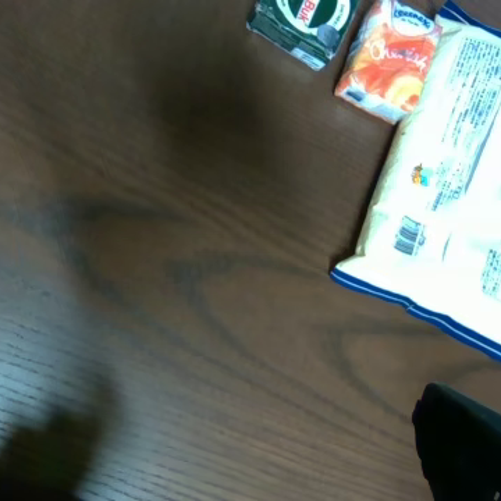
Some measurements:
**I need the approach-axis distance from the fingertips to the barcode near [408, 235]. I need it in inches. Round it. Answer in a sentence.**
Along where the gripper points, the separation between its tips and the barcode near [408, 235] is 8 in.

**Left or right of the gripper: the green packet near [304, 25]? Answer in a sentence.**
In the photo, the green packet near [304, 25] is found to the right of the gripper.

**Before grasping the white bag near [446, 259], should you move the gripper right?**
yes

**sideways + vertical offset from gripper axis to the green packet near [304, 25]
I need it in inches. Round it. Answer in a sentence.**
In gripper coordinates, pointing the fingers straight at the green packet near [304, 25] calls for a shift of 3 in right and 3 in up.

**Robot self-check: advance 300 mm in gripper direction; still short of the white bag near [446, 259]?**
no

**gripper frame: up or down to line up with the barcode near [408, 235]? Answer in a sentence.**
To aim directly at the barcode near [408, 235], the end effector must shift, in its own frame, down.

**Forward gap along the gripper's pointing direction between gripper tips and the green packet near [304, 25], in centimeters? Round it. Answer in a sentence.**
Measured along the approach axis, the fingertips are short of the green packet near [304, 25] by 25 cm.

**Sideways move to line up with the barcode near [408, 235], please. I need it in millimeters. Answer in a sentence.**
Laterally, the barcode near [408, 235] lies away from the gripper tips by 141 mm right.

